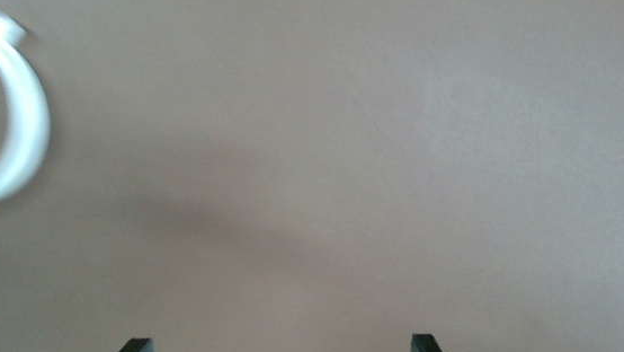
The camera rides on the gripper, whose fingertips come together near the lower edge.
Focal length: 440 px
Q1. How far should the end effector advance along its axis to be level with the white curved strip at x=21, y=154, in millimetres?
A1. approx. 202 mm

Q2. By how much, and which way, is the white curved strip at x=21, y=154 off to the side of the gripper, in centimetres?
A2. 23.2 cm to the left

